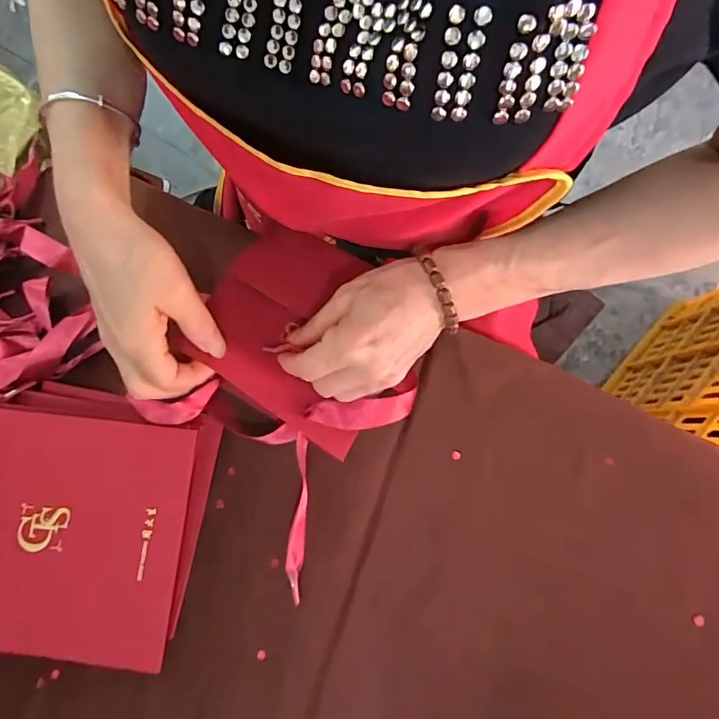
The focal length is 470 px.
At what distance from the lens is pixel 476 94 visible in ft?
0.477

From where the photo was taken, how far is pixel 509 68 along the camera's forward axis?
0.139 metres

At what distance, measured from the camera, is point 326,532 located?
1.087ft

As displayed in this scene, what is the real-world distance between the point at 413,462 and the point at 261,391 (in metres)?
0.116

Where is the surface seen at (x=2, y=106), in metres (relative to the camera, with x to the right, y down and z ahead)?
(-0.320, -0.226, 0.369)

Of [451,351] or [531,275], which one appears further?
[451,351]

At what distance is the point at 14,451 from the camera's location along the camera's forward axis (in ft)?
0.977

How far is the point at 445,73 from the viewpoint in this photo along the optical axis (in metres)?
0.142

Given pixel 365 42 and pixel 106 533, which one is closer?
pixel 365 42

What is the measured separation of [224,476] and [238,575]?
0.209ft

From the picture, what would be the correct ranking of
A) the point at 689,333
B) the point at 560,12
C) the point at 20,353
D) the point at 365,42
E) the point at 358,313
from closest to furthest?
1. the point at 560,12
2. the point at 365,42
3. the point at 358,313
4. the point at 20,353
5. the point at 689,333

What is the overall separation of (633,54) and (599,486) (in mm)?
272

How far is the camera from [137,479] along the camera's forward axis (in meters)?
0.309

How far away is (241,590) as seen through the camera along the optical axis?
0.326 metres

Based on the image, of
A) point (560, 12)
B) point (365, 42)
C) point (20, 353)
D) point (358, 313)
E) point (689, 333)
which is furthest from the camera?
point (689, 333)

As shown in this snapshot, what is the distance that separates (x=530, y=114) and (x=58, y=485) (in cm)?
33.3

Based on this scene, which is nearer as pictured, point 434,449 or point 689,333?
point 434,449

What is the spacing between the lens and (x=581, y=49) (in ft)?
0.454

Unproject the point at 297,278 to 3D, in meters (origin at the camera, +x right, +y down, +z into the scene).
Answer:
(-0.047, -0.061, 0.339)

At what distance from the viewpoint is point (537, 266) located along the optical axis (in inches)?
10.95

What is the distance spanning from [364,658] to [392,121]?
0.313 meters

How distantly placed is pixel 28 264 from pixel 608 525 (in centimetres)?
46.7

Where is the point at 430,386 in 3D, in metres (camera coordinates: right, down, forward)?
(0.048, 0.017, 0.347)
